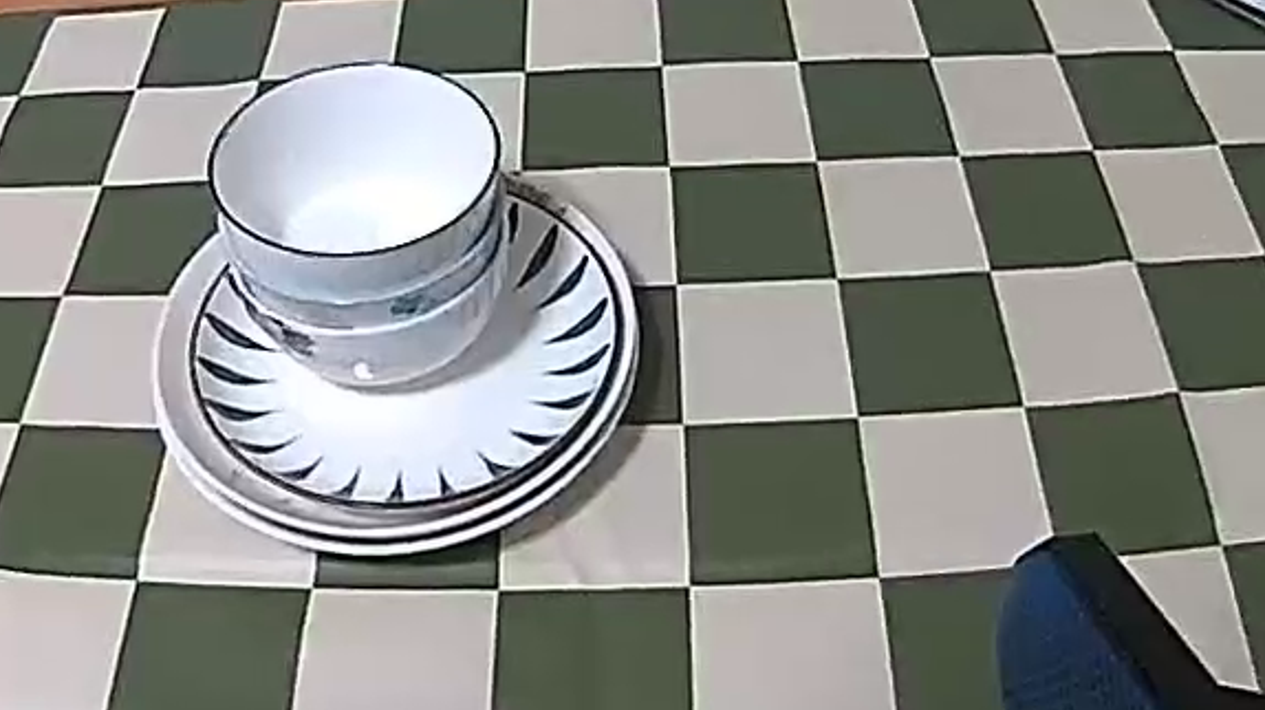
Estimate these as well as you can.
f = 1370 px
The camera sees the white bowl located at [353, 177] at a depth of 56 cm.
Edge to edge, the white bowl located at [353, 177] spans 11 cm.
